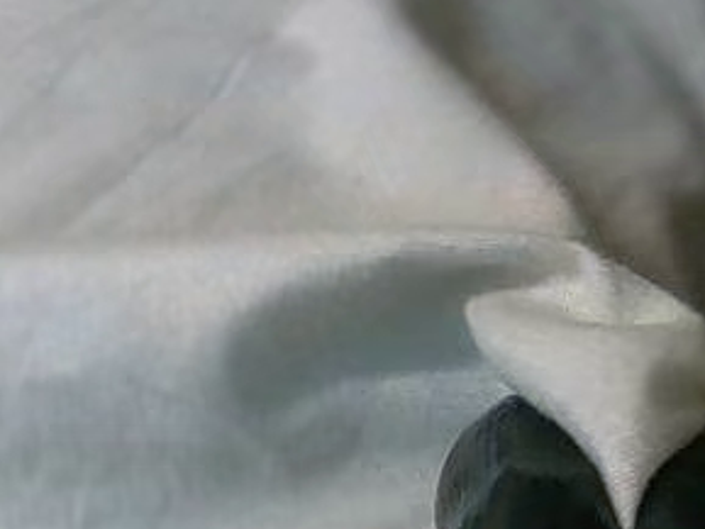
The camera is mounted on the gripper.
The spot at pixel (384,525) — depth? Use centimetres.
Around 10.8 cm.
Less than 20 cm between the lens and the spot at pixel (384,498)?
Yes.
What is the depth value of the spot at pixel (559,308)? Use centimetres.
Around 9.4 cm.
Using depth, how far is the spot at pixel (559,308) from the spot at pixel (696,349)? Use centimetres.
Around 1.7 cm.
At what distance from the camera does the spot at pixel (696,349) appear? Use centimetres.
Around 8.0 cm.
